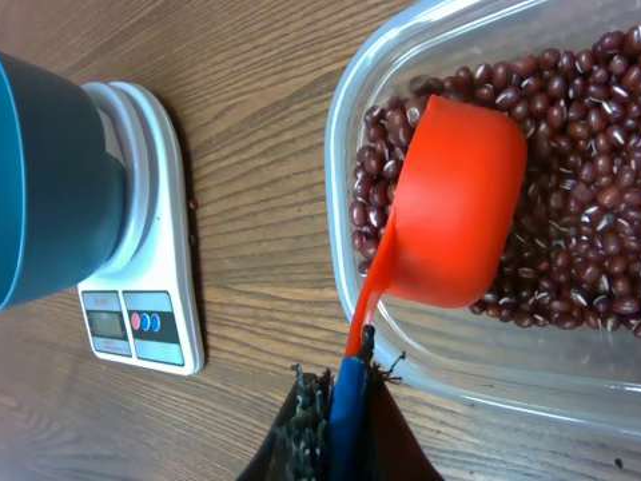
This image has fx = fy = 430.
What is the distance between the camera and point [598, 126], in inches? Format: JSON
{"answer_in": 5.1}
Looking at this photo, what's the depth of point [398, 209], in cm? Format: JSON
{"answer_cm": 11.2}
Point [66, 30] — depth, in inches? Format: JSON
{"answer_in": 17.6}
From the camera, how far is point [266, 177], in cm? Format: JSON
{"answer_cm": 27.1}
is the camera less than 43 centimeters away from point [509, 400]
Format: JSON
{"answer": true}
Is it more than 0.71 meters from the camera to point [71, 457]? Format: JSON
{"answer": false}
